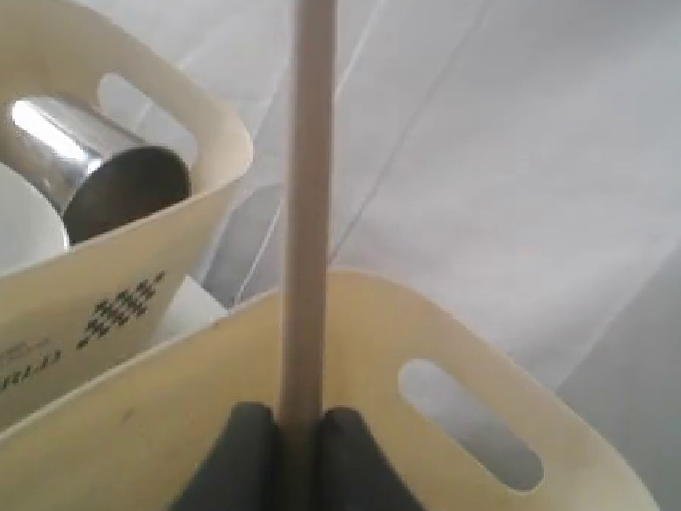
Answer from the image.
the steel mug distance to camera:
0.358 metres
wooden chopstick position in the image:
<309, 161>
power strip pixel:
power strip not visible
